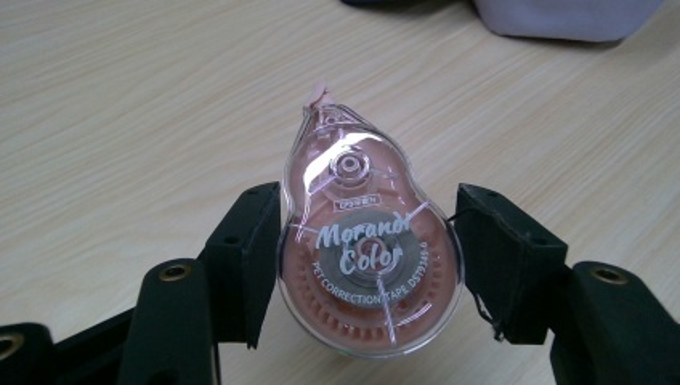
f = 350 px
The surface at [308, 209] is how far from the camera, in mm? 87 mm.
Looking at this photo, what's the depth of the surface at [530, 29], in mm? 239 mm.
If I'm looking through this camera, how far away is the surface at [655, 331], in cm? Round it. 5 cm.
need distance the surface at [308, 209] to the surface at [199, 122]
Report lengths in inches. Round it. 6 in.
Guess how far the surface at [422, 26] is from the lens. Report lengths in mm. 261 mm.
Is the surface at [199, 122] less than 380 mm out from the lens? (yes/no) Yes.
